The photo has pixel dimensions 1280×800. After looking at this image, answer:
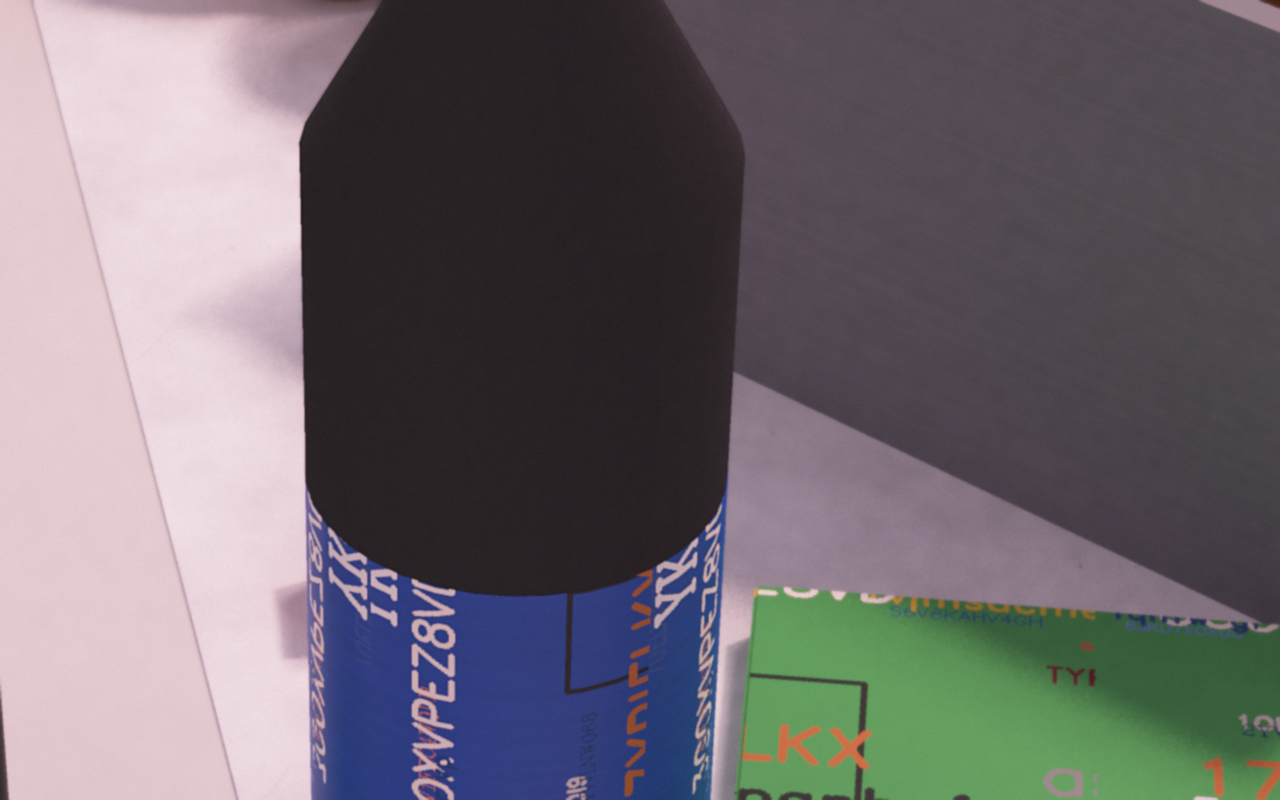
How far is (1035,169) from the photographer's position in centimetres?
106.3

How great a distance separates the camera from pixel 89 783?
1020 mm

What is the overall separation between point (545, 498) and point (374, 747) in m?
0.081

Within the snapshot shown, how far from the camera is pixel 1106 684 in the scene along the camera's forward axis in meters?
1.036

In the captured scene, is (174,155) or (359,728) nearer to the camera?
(359,728)

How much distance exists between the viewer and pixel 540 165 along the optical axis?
78.6cm

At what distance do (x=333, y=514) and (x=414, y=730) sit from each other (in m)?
0.049

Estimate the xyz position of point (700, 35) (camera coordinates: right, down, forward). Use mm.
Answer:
(16, -97, 1117)

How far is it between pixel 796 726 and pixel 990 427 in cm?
13.2

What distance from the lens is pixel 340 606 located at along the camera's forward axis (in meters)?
0.858

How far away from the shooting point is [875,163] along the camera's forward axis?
1098 mm

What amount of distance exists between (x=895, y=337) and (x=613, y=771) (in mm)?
281

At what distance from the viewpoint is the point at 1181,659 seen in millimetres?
1044

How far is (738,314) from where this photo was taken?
115.7 cm

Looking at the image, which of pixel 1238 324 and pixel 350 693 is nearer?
pixel 350 693

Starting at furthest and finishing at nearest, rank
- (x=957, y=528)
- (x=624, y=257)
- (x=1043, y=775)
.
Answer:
1. (x=957, y=528)
2. (x=1043, y=775)
3. (x=624, y=257)

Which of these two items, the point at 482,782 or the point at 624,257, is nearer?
the point at 624,257

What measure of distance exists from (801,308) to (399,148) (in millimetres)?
359

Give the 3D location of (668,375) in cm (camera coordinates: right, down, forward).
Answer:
(0.6, -0.5, 81.7)

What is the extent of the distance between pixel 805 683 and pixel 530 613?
0.207m

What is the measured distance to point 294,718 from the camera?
1.041 meters

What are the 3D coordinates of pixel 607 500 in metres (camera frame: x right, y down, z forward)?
(-0.006, 0.020, 0.825)

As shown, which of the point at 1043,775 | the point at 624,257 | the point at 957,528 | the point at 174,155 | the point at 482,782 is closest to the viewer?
the point at 624,257
